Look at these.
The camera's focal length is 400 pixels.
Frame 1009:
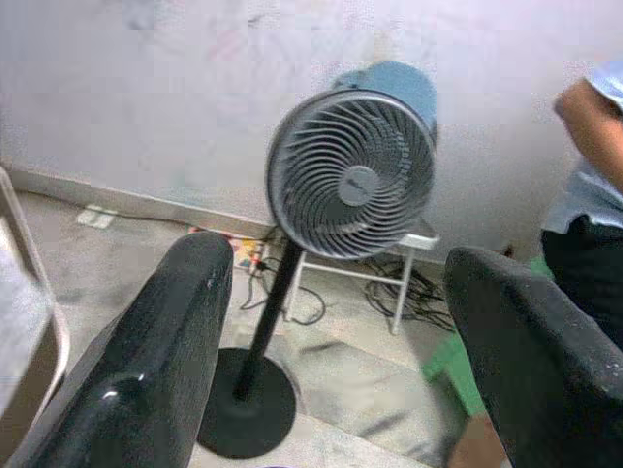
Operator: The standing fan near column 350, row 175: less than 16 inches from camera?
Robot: nope
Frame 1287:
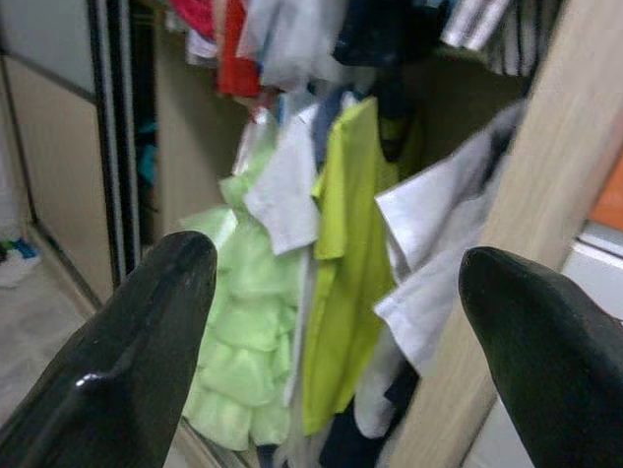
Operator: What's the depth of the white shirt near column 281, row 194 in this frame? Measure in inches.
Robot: ~23.4 inches
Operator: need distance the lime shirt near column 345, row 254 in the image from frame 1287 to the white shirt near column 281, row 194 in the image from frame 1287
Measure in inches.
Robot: ~5.1 inches
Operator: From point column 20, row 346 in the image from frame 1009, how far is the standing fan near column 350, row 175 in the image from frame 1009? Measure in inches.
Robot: ~17.0 inches
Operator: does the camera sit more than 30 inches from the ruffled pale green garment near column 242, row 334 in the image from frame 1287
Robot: nope
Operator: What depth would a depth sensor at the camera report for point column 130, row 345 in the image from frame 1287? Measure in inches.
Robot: ~2.3 inches
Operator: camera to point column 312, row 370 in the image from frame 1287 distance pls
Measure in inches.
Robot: ~25.1 inches
